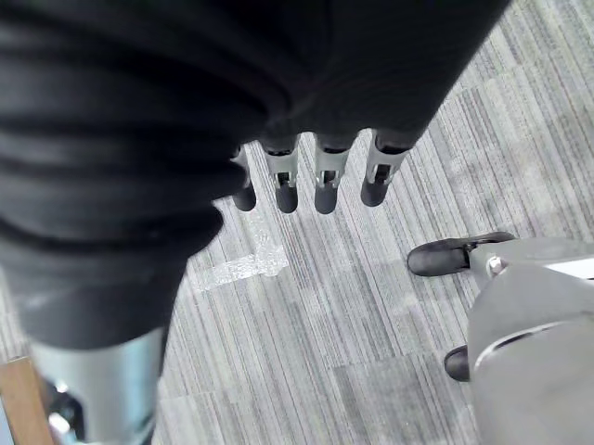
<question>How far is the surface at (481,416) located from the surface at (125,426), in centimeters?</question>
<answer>~15.8 cm</answer>
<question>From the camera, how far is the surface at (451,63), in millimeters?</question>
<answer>~67 mm</answer>
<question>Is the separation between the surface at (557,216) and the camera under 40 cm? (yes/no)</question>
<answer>No</answer>
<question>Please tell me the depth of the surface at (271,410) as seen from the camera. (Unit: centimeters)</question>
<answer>~77.0 cm</answer>
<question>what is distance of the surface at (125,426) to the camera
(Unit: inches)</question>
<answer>~2.7 in</answer>
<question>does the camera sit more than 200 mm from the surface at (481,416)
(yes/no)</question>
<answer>No</answer>
